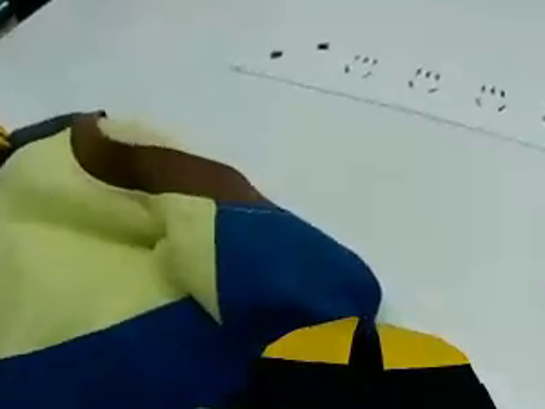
- What's the straight distance from the surface at [224, 11] over to the surface at [331, 197]?
- About 228 mm
- Please tell me the depth of the surface at [224, 11] as seen from the camera.
- About 312 mm
- distance the surface at [315, 295] and the surface at [315, 315]
- About 7 mm
